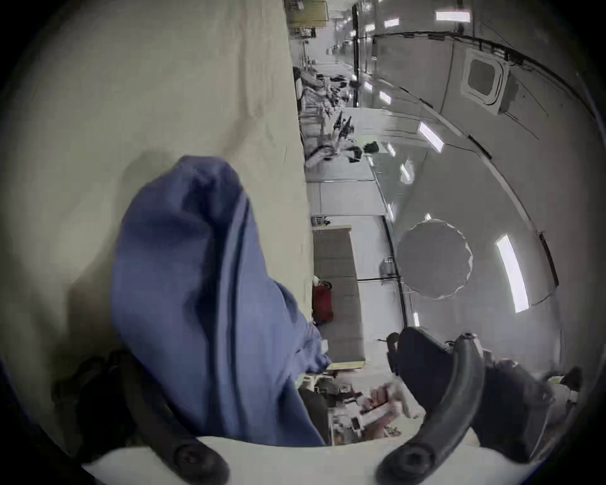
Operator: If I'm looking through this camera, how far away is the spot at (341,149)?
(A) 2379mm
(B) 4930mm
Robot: A
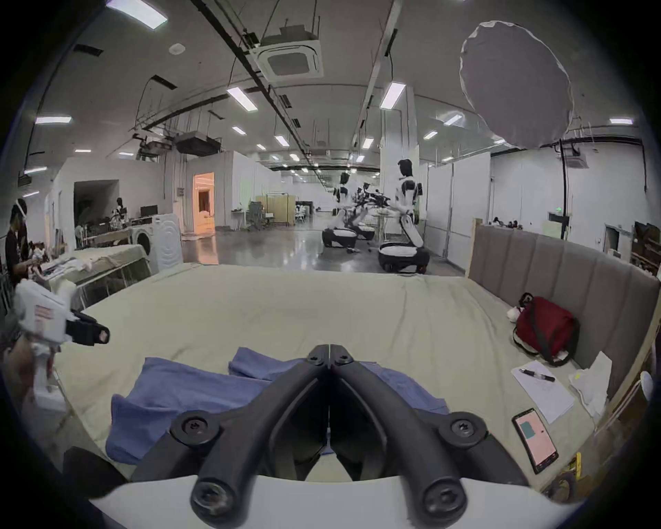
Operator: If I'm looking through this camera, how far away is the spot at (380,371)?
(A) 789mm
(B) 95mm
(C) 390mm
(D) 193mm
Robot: C
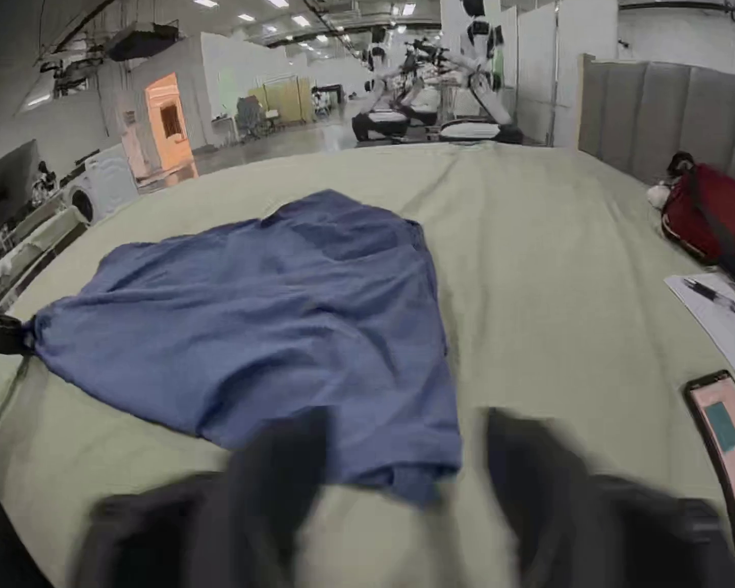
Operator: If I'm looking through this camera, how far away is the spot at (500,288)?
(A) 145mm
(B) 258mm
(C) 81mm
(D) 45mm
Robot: B
